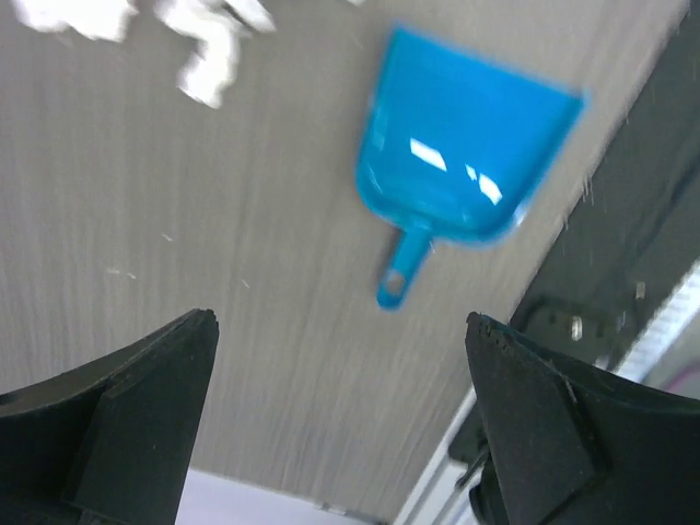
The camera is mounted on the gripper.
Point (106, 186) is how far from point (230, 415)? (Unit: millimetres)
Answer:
About 250 mm.
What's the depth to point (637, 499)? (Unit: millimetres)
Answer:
About 66 mm.
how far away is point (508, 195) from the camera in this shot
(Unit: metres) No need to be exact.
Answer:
About 0.30 m.
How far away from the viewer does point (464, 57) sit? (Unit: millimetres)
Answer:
About 264 mm.
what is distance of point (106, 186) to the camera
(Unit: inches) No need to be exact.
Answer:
About 13 in.
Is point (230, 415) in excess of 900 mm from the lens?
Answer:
No.
